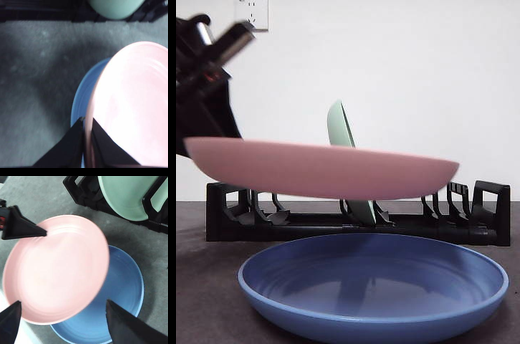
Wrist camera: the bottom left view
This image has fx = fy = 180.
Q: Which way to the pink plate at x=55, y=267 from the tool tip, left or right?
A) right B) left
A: B) left
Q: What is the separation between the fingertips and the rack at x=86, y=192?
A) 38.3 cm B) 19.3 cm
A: A) 38.3 cm
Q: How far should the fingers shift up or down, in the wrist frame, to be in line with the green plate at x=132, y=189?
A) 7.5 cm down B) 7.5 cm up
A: B) 7.5 cm up
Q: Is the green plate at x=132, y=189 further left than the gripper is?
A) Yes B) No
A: B) No
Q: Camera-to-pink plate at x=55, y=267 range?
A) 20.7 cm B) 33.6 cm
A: B) 33.6 cm
